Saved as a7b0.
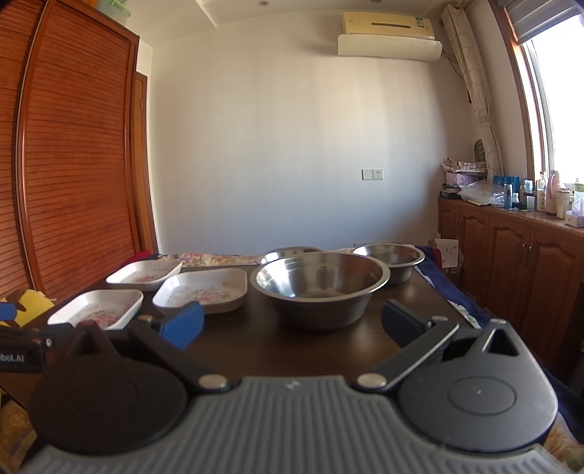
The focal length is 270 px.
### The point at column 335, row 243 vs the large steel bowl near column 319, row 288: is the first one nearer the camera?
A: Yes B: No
B

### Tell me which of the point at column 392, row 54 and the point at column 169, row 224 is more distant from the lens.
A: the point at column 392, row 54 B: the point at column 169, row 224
B

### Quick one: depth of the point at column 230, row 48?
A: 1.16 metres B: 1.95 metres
B

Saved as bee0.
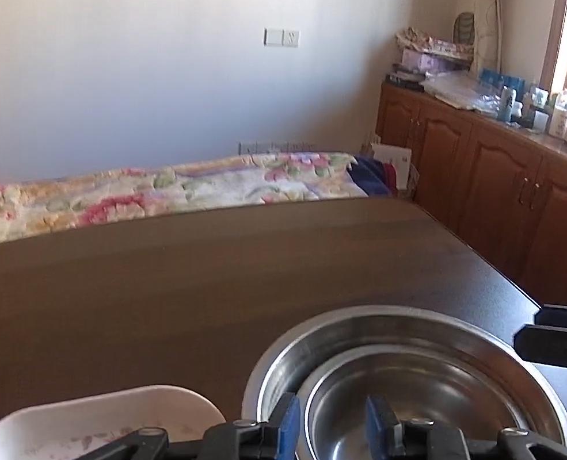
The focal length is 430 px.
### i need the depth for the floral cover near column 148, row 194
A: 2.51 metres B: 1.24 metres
B

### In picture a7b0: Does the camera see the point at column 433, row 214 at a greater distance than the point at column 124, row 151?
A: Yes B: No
A

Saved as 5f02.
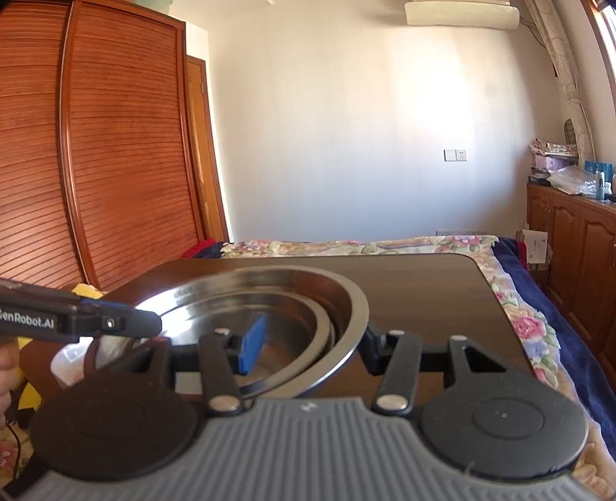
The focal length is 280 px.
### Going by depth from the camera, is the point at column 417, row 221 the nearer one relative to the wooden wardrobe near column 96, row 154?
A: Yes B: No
B

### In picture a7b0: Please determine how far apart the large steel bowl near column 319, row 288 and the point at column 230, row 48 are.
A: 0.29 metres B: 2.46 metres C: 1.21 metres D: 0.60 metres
B

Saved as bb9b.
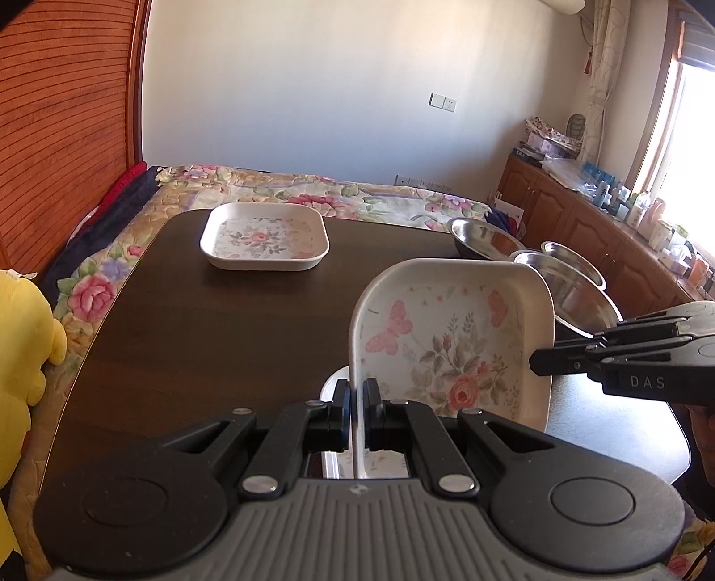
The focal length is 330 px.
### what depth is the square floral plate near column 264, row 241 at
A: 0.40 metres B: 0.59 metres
A

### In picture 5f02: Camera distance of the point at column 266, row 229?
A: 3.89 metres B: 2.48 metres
B

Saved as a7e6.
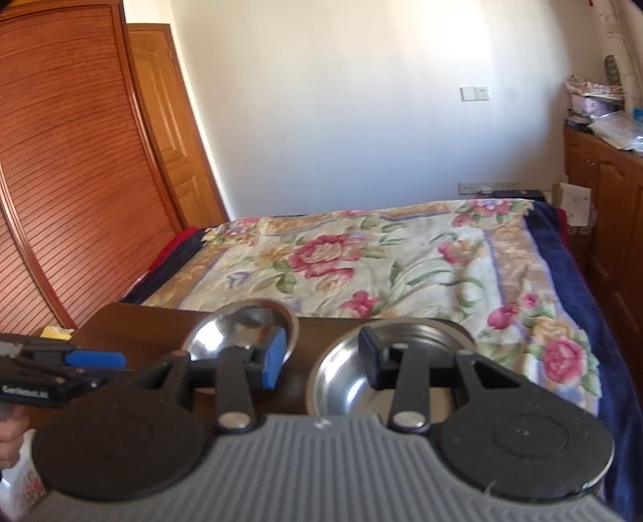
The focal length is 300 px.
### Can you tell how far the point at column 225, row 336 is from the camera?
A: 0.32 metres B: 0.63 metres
A

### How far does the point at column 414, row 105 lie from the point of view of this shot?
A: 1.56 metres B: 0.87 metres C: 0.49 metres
A

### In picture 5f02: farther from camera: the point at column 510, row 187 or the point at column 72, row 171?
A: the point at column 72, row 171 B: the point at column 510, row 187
B

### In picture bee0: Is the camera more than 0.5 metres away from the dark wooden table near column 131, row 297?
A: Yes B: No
B

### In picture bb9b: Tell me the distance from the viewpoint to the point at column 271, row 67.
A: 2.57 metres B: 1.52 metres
B

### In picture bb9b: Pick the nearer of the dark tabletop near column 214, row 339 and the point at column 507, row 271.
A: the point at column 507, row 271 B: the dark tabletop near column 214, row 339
A

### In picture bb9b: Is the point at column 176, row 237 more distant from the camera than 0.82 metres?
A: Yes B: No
B

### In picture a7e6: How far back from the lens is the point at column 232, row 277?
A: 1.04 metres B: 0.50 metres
A

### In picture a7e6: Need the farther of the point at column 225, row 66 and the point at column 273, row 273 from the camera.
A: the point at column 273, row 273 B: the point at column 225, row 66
B

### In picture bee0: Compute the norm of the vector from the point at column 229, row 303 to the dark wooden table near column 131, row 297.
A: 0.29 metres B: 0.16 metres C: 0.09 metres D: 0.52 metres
C

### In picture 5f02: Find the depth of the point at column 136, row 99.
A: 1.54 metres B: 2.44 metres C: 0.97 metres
C

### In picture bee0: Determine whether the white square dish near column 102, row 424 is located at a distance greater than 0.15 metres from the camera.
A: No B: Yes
B

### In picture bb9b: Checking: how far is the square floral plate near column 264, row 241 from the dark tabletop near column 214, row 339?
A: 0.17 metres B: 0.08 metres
A

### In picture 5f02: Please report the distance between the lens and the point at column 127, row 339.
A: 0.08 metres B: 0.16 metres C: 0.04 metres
B

